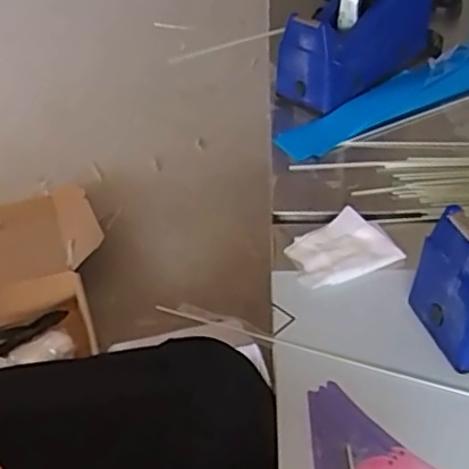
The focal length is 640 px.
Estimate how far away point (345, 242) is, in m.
0.503
